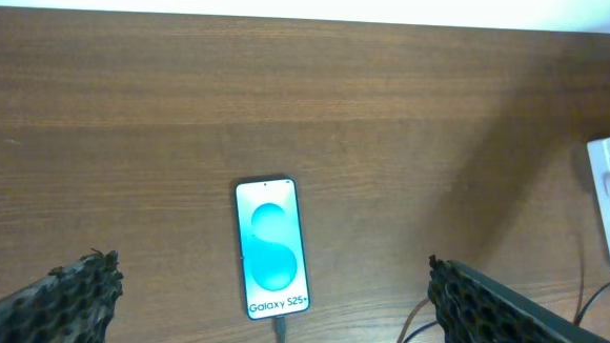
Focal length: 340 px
Q1. i need the depth for the phone located at (267, 207)
A1. About 41.3 centimeters

Q2. Which way to the phone located at (267, 207) from the tool tip, left or right?
A2. Left

